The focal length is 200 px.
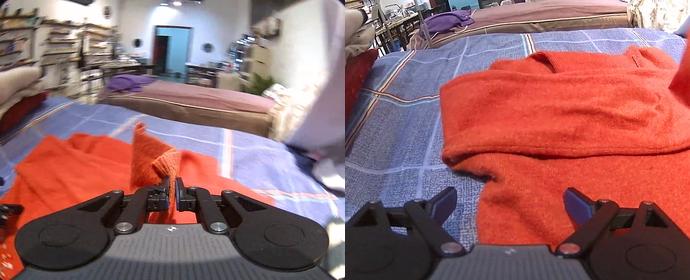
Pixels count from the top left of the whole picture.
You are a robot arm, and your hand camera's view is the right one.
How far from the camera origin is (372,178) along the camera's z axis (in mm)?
209

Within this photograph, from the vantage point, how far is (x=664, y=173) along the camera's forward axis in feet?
0.532

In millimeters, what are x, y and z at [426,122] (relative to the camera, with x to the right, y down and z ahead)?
(-140, -26, 285)

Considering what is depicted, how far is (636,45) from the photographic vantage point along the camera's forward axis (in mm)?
399

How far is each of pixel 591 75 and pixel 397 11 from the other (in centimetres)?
396.0

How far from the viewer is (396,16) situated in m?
2.440

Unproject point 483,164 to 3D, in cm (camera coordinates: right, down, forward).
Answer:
(-3.1, 2.2, 18.1)

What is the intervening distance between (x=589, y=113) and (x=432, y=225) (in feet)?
0.634

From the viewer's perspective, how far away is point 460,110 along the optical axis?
0.230 m

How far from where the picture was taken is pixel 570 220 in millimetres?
142

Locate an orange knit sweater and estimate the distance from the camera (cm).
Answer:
(575, 113), 21.4 cm

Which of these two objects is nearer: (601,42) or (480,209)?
(480,209)

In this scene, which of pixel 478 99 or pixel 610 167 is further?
pixel 478 99

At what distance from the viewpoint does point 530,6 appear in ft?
3.198

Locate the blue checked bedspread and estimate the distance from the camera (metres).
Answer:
(400,140), 0.262 metres

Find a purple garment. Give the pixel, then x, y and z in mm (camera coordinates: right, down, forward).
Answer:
[448,21], at (-327, -574, 816)

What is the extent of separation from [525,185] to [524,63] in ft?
0.749

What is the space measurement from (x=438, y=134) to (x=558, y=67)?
0.682ft

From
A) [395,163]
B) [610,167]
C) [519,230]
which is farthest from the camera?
[395,163]

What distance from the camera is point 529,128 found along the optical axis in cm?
20.2
